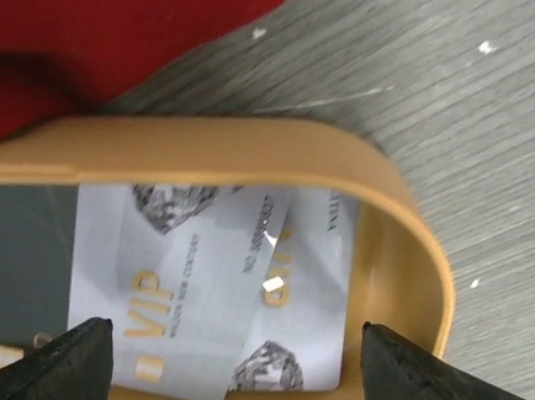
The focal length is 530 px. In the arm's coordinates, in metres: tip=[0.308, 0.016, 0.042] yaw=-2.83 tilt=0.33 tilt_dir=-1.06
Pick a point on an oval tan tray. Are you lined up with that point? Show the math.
Oval tan tray: pixel (412, 273)
Spot straight below the gripper: (237, 306)
Gap right in the picture ≈ 0.048 m
Gap up in the picture ≈ 0.015 m
Picture right, in the arm's axes = (cos(yaw), sin(yaw)) = (cos(-2.83), sin(-2.83)) = (-0.952, -0.307)
Picture up, in the arm's axes = (-sin(yaw), cos(yaw)) = (0.307, -0.952)
Move = gap right × picture right + gap up × picture up = 0.048 × (-0.952, -0.307) + 0.015 × (0.307, -0.952) = (-0.041, -0.029) m
Goal = tip + move = (0.308, 0.016) + (-0.041, -0.029) = (0.267, -0.013) m
Distance to move = √((-0.041)² + (-0.029)²) = 0.050 m
Lined up (within 0.02 m)? 0.050 ≥ 0.02, so no
